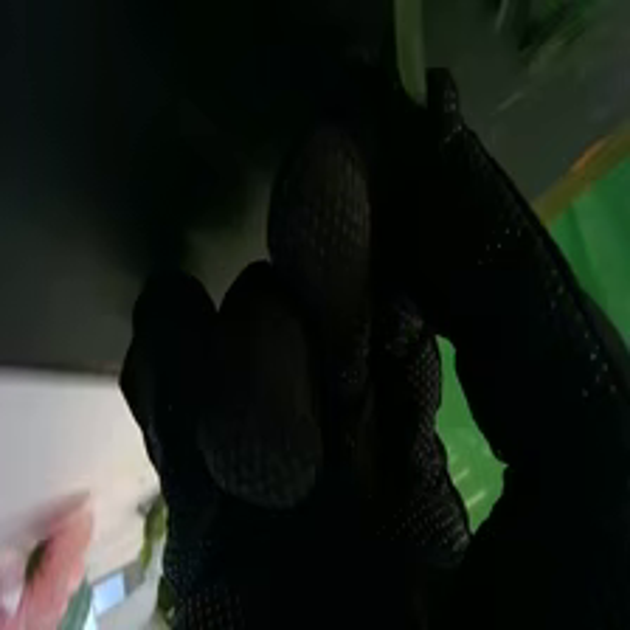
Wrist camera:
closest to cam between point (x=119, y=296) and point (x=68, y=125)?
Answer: Point (x=68, y=125)
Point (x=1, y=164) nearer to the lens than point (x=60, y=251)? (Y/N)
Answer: Y
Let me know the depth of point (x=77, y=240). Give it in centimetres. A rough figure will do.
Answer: 10 cm
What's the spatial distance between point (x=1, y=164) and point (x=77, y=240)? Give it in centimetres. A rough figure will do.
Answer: 2 cm
